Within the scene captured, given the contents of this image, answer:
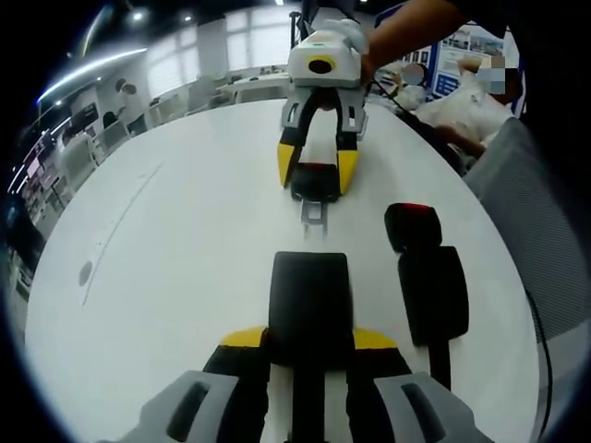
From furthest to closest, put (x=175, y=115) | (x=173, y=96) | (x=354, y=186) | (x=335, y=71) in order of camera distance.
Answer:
(x=173, y=96) → (x=175, y=115) → (x=354, y=186) → (x=335, y=71)

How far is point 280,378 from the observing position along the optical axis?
0.105m

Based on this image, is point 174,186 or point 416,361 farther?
point 174,186

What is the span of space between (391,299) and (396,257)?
4.2 centimetres

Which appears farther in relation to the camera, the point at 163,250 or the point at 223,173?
the point at 223,173

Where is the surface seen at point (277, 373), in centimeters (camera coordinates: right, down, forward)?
(-1.7, 9.1, 10.8)

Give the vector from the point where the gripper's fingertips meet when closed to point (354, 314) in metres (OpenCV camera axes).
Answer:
(0.034, -0.002, 0.019)

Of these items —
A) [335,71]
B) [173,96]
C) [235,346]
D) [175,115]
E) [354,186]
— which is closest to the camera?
[235,346]

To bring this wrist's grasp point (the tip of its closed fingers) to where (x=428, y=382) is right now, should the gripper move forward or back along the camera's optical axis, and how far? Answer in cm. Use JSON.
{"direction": "back", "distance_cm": 6.9}

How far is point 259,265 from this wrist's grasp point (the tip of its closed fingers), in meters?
0.070

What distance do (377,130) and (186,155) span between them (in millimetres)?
401

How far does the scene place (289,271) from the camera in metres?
0.117

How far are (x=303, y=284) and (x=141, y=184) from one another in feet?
1.155

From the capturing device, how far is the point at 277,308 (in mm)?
104

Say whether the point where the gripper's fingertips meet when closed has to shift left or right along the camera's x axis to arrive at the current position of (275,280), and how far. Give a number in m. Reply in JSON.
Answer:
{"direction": "left", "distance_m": 0.020}

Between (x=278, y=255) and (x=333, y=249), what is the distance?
61 mm

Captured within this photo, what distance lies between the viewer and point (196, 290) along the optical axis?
14.4 cm

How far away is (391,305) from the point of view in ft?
0.450

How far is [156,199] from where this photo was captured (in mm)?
224

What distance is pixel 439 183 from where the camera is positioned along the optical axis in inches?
9.77

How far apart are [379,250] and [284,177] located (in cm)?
13.0

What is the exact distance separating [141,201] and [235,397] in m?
0.308

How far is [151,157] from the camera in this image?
1.080 feet

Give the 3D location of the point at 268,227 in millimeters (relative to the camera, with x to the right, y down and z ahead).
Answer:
(-34, -10, 187)

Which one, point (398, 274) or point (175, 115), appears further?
point (175, 115)

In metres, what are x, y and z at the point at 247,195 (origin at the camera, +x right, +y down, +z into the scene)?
(-0.066, -0.050, 0.219)

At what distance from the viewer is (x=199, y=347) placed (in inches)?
4.52
